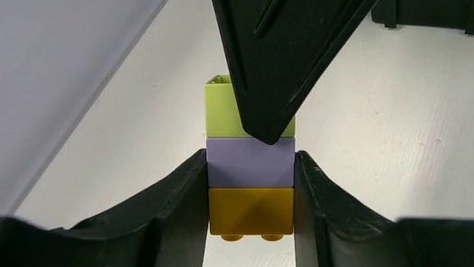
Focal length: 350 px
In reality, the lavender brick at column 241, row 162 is 1.8 cm wide.
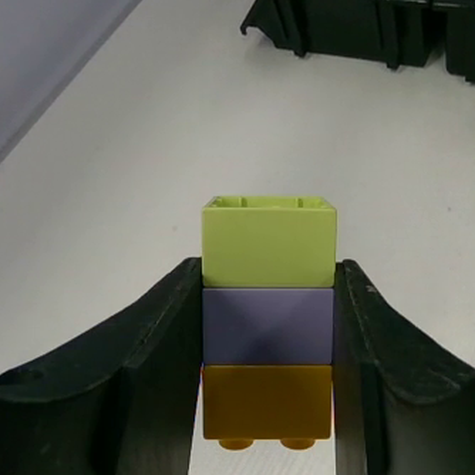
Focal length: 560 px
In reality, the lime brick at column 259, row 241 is 3.0 cm wide.
